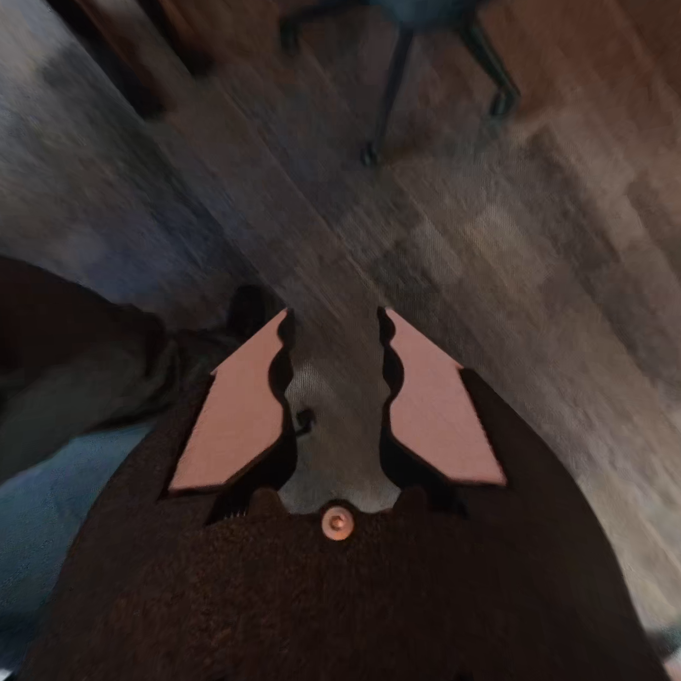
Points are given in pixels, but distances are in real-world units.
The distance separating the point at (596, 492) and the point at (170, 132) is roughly 175.8 centimetres.
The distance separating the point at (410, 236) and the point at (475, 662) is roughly 92.0 centimetres.
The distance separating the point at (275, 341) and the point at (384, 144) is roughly 93.6 centimetres.
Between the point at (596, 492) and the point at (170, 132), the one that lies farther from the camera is the point at (596, 492).
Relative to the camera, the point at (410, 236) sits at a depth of 86.3 centimetres.
